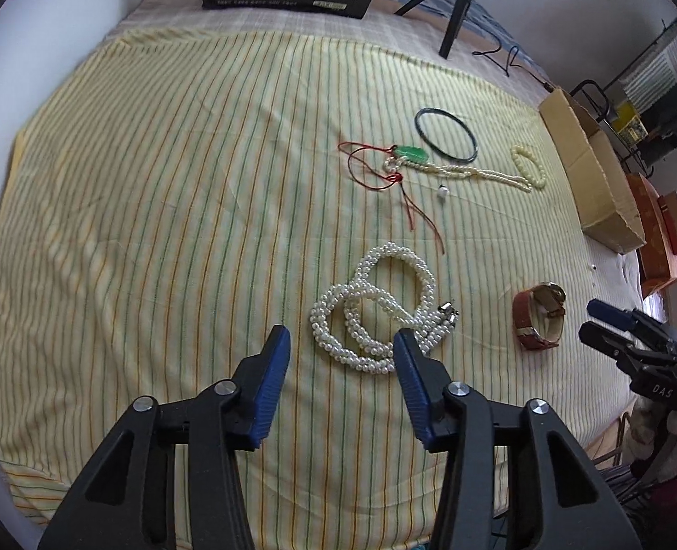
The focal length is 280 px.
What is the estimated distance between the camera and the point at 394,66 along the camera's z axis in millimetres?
247

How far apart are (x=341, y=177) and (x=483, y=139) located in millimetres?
181

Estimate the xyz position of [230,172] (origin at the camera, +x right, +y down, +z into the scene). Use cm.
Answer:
(-6.9, -6.5, 16.3)

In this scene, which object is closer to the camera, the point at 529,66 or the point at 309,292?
the point at 309,292

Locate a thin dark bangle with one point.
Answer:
(446,134)

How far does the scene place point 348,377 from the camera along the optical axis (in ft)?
0.50

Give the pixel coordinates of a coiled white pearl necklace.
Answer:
(375, 307)

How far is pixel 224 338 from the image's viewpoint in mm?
140

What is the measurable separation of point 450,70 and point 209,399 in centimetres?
40.3

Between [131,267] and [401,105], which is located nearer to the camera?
[131,267]

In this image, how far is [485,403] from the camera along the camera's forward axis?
0.07 metres

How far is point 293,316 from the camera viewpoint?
0.15 m

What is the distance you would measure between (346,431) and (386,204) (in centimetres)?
14.7

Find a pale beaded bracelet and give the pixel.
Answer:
(527, 166)

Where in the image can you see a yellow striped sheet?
(154, 201)

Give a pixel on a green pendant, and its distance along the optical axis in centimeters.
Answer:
(411, 153), 20.7 centimeters

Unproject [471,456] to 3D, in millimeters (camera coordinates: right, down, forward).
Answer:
(30, 42, 50)

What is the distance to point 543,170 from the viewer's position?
10.39 inches

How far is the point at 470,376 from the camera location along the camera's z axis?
17.3 cm

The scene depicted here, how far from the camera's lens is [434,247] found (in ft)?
0.63

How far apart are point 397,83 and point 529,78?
45.7 centimetres

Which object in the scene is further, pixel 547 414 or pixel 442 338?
pixel 442 338

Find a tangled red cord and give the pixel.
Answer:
[370,169]
